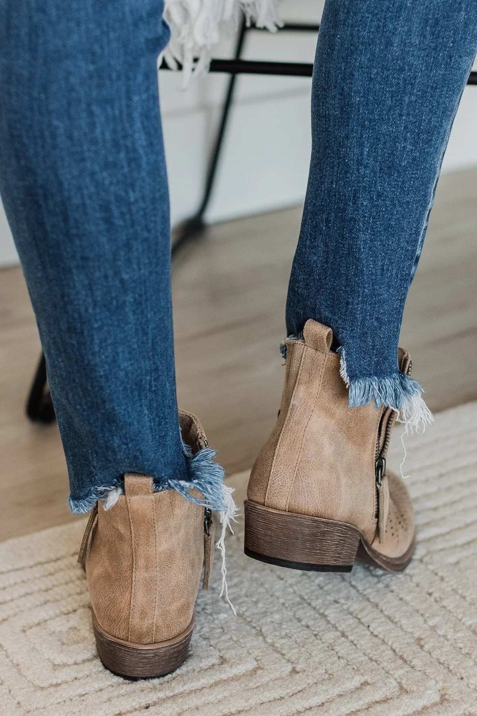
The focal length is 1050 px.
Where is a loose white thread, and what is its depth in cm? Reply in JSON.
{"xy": [221, 542], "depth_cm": 73.2}
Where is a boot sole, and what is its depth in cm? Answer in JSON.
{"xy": [311, 543], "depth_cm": 72.1}
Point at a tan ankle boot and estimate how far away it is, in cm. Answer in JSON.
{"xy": [146, 570], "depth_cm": 68.0}
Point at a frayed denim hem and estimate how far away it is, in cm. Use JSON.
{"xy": [198, 480], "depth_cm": 68.5}
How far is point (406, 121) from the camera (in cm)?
66.2
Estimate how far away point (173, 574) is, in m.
0.69
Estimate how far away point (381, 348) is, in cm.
71.2
